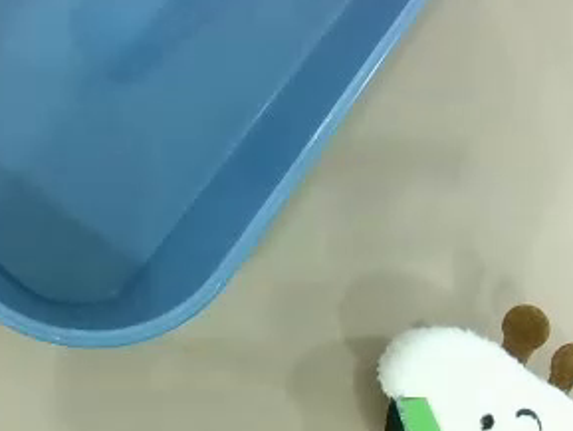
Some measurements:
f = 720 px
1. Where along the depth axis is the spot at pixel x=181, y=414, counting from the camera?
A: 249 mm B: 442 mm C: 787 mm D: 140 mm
A
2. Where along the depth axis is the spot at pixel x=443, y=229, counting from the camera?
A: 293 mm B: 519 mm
A
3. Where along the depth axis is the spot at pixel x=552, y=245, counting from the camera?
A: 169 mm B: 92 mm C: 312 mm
C
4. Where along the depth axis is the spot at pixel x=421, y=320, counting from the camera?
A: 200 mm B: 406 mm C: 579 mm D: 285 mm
D
